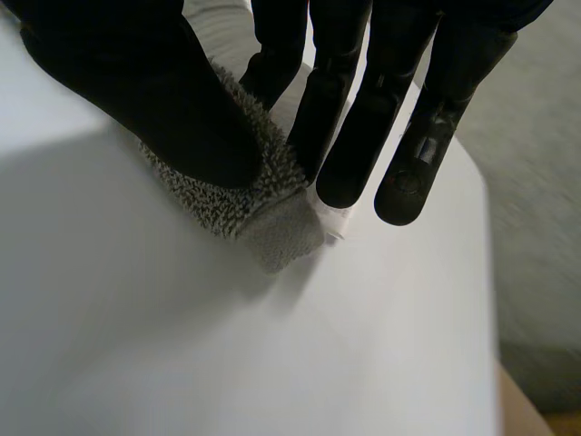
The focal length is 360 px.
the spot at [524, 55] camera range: 52.4 centimetres
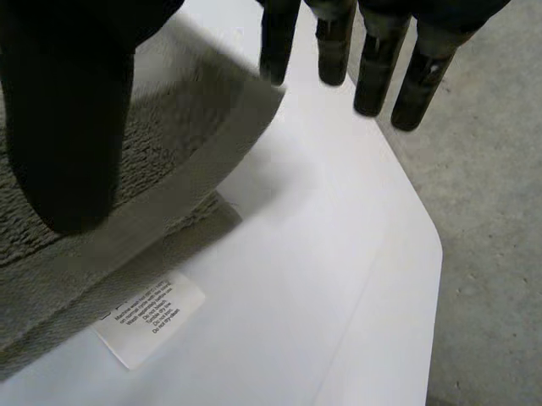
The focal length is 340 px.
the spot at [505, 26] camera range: 42.4 centimetres
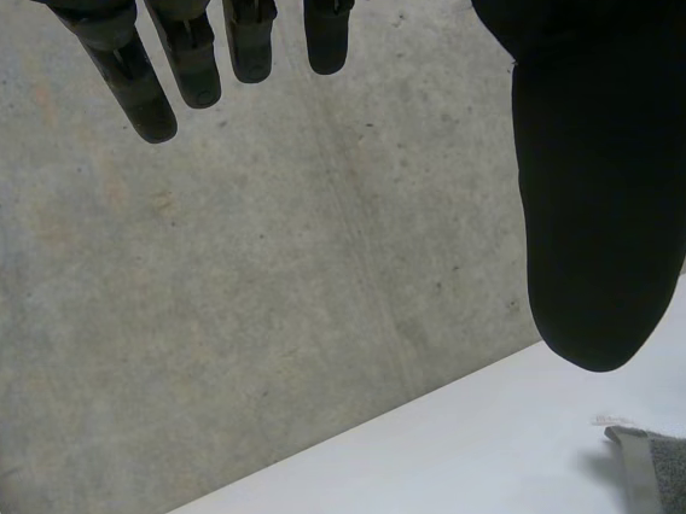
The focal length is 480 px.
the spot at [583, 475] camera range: 43.3 centimetres
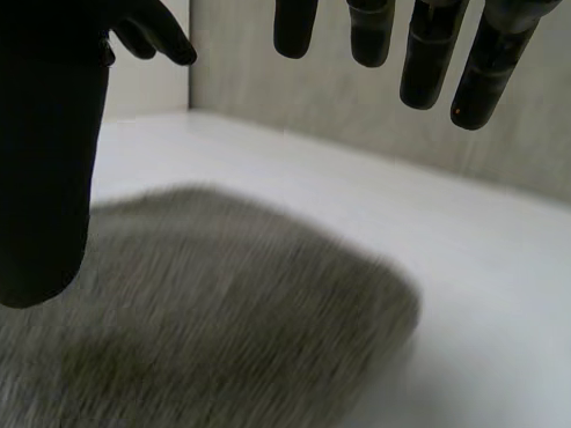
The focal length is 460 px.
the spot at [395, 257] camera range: 38.3 centimetres
